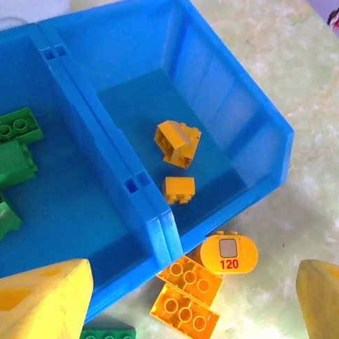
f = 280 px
Laterally, the tray seen at column 156, row 236 lies away from the gripper tips by 29 mm left.
Counting only the direction the gripper points, the tray seen at column 156, row 236 is ahead of the jaw tips by 92 mm.
